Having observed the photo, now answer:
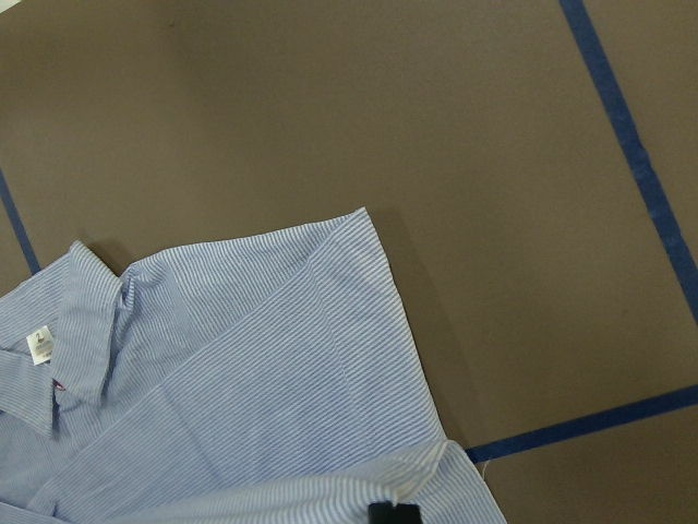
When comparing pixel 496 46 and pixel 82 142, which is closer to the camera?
pixel 496 46

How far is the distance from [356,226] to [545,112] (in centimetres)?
11.8

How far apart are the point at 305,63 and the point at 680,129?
8.07 inches

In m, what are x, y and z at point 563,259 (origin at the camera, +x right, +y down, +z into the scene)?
(0.115, -0.001, 0.272)

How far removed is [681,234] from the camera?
0.255 metres

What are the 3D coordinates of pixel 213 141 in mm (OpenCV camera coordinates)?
(-89, -77, 327)

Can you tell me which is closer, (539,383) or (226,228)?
(539,383)

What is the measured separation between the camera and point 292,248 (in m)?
0.313

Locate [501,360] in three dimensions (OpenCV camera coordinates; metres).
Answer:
(0.086, 0.057, 0.286)

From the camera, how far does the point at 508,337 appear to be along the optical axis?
284 mm

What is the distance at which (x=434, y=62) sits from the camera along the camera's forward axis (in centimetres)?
28.2

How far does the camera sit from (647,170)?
256mm

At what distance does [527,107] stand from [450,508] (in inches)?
8.48

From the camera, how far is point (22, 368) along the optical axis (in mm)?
392

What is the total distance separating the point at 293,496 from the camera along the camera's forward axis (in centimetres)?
19.6

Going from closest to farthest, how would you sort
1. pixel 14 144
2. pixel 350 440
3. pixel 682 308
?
1. pixel 682 308
2. pixel 350 440
3. pixel 14 144

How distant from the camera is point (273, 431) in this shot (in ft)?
1.082

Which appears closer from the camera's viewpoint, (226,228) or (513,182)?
(513,182)

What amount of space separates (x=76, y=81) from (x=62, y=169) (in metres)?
0.063

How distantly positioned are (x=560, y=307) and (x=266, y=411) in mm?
192

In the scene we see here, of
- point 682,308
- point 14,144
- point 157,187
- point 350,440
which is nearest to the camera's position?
point 682,308

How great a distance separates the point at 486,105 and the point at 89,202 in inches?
10.89

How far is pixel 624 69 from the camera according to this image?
0.255 m
